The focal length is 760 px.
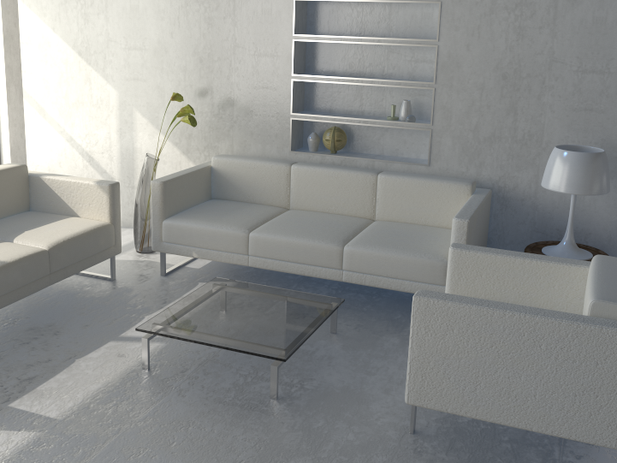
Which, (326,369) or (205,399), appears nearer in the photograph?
(205,399)

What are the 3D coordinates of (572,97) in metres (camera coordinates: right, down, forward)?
(1.49, -0.76, 4.30)

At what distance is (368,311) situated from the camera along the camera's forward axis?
4194mm

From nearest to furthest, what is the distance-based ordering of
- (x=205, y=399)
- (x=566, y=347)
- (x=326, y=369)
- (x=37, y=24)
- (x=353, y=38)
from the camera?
(x=566, y=347)
(x=205, y=399)
(x=326, y=369)
(x=353, y=38)
(x=37, y=24)

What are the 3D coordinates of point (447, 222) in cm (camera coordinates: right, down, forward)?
(82, -5, 450)

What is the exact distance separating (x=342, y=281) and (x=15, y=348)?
1.93 meters

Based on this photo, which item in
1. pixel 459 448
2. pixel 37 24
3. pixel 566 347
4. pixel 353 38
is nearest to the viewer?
pixel 566 347

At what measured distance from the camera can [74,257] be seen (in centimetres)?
410

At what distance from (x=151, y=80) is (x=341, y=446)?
3254 mm

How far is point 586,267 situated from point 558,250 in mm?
997

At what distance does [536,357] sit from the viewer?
267cm

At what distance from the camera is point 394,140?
16.3 ft

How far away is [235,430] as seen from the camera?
2971 mm

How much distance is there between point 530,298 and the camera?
329 cm

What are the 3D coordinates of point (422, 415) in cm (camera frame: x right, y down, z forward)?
(46, 75, 313)

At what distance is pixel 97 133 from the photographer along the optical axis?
18.2 feet

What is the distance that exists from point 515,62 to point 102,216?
101 inches

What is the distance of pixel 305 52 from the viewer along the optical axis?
5028 mm

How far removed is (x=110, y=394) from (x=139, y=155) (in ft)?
8.54

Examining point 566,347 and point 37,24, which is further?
point 37,24

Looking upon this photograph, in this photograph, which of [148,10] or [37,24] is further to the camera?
[37,24]

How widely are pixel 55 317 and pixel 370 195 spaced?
1.95m

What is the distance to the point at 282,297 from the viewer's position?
383cm
